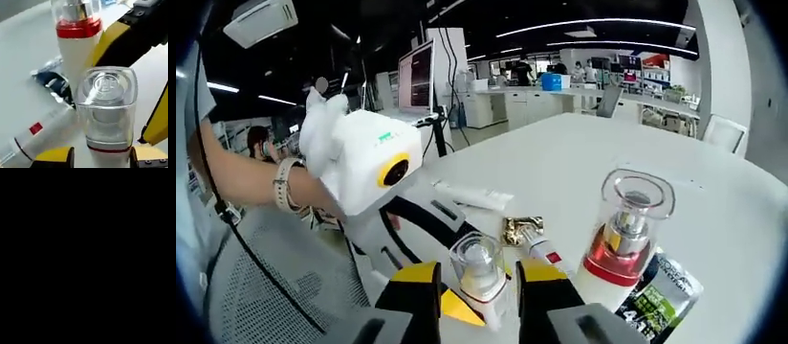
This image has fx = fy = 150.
> Depth estimate for the small white bottle located at [106, 113], please. I need it in inches. Leave out the unit.
2.9
> How do the surface at [29, 51] and the white tube located at [35, 136] compare, which is closer to the camera?
white tube located at [35, 136]
> Going by depth from the camera, is the dark packet located at [53, 85] the nearer one relative to the taller red-banded bottle located at [76, 13]?
Nope.
> How far is the surface at [21, 5] from me, looking through this camera? I need it in inches. Leave out the unit.
93.8
> Does the camera see the surface at [155, 53] at a greater distance than the surface at [63, 159]?
Yep.
